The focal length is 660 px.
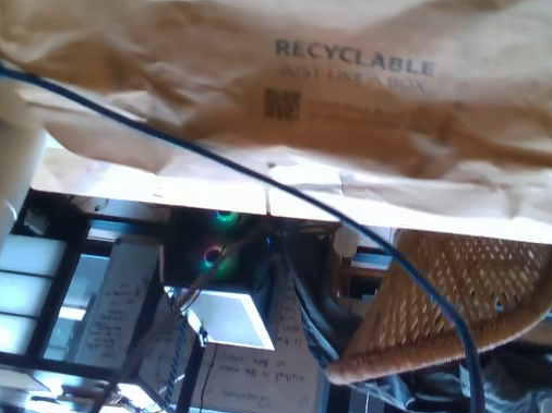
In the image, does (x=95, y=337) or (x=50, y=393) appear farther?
(x=95, y=337)

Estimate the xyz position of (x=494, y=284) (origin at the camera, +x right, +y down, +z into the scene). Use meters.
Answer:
(0.393, 0.141, 1.191)

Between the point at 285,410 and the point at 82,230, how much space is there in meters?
0.978

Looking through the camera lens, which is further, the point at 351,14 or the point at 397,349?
the point at 397,349

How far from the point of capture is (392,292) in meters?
1.294

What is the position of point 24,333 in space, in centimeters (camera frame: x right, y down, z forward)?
(-85.6, 43.4, 231.2)

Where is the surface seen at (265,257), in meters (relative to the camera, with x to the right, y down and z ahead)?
(-0.029, 0.141, 1.827)

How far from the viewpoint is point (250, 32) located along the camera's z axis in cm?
38.8

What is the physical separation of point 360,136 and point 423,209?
78 mm

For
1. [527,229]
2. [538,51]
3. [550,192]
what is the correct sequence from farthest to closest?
[527,229]
[550,192]
[538,51]

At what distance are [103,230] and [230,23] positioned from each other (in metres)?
2.270

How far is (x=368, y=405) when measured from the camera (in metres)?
2.706

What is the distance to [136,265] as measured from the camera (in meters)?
2.483

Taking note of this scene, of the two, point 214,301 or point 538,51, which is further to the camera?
point 214,301

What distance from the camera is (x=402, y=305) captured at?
123.6 centimetres

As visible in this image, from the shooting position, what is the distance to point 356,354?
1218 millimetres

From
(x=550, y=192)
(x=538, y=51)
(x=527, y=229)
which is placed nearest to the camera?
(x=538, y=51)

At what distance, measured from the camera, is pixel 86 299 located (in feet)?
8.431

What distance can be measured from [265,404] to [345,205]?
1.855m

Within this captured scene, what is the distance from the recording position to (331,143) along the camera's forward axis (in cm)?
43.1

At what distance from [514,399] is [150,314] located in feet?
3.231

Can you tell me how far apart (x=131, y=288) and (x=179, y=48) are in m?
2.125

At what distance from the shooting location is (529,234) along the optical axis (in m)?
0.630
